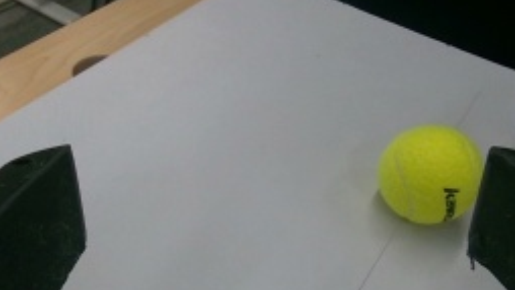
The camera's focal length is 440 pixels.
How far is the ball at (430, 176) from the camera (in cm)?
28.6
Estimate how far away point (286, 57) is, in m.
0.43
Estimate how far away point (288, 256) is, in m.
0.29
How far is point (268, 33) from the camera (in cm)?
45.9
